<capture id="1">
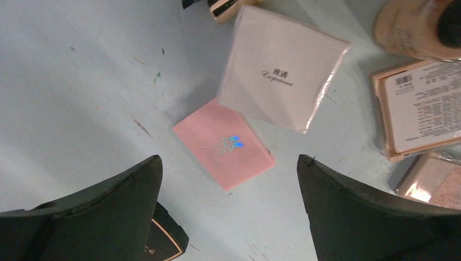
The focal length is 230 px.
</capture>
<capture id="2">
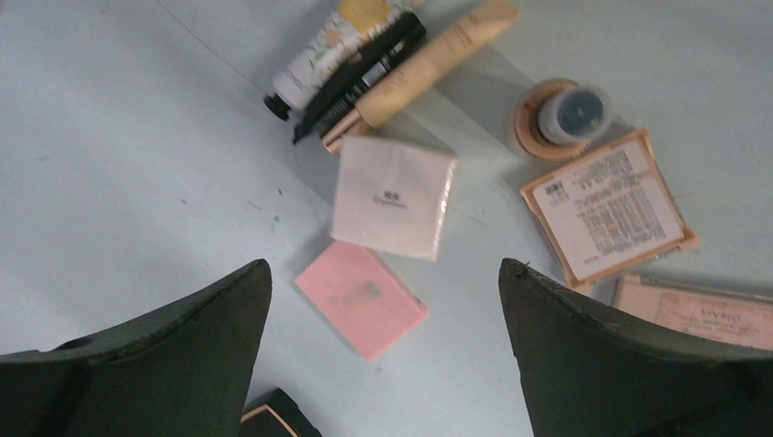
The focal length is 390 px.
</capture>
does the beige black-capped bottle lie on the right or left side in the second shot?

right

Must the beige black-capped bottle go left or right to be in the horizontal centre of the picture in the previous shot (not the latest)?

left

